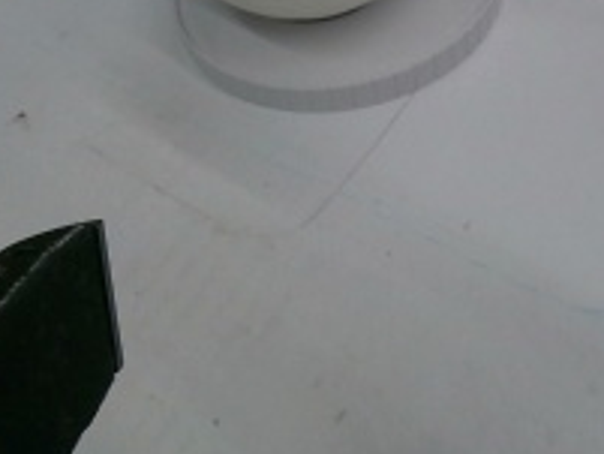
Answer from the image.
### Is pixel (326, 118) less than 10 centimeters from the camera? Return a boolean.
false

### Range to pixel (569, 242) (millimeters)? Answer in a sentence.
Pixel (569, 242) lies at roughly 245 millimeters from the camera.

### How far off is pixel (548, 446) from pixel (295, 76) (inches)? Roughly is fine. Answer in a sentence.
distance from pixel (295, 76) to pixel (548, 446) is roughly 7 inches

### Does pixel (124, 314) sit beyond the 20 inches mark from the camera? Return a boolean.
false

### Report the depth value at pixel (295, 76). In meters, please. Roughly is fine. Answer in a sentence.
From the viewpoint of this photo, pixel (295, 76) is 0.30 meters away.

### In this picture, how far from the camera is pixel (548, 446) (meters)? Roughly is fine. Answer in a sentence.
In camera coordinates, pixel (548, 446) has a depth of 0.21 meters.

